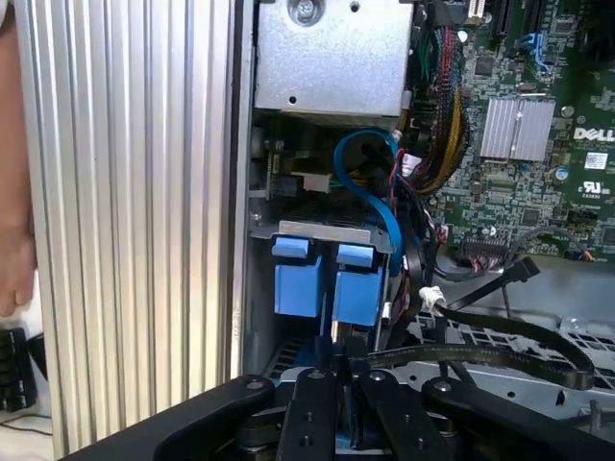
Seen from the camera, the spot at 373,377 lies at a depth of 11 cm.
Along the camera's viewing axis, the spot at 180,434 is 8 cm out.
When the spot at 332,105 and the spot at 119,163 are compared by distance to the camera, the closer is the spot at 332,105.
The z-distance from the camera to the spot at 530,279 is 31 cm.
